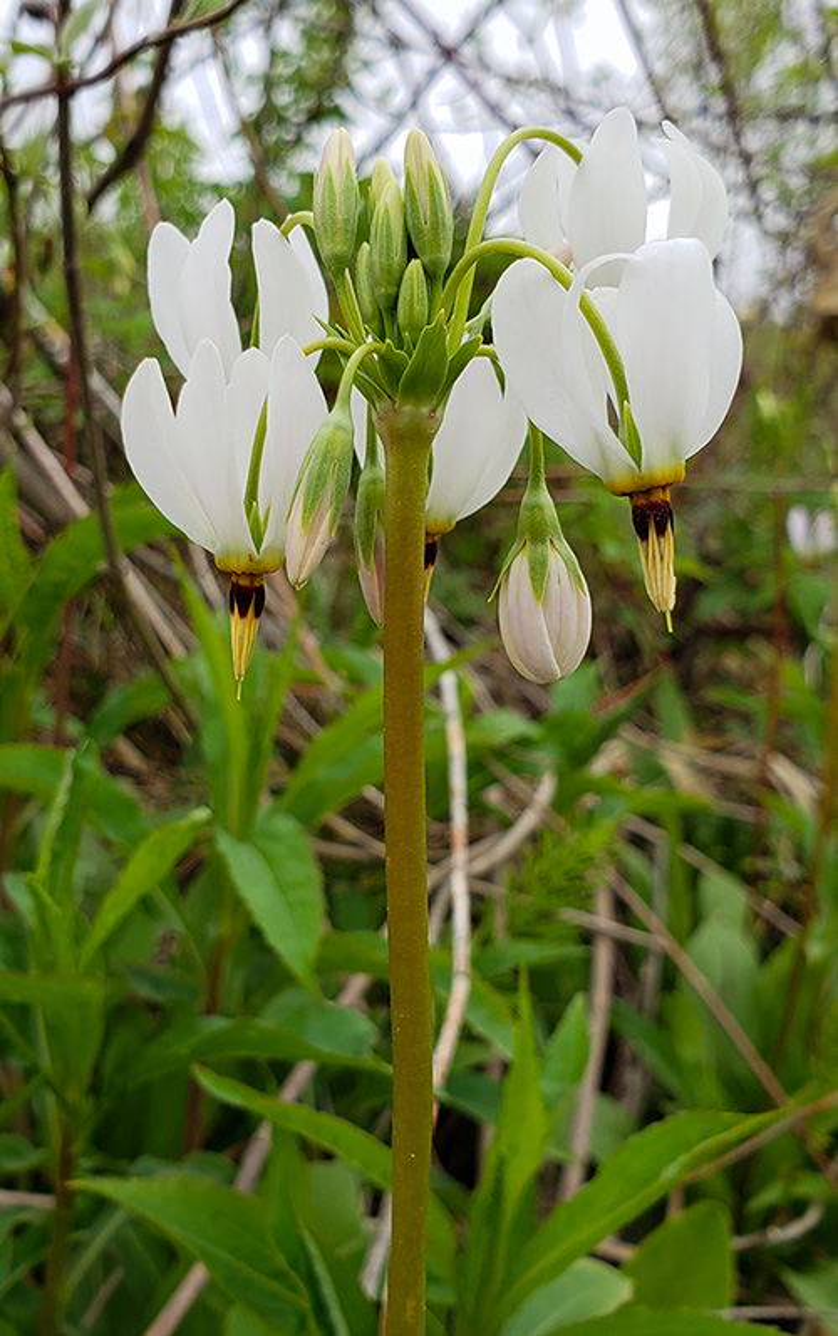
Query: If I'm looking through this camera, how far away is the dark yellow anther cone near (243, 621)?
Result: about 4.3 inches
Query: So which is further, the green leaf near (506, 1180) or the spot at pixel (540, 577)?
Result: the green leaf near (506, 1180)
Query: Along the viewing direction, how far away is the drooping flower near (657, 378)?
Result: about 4.0 inches
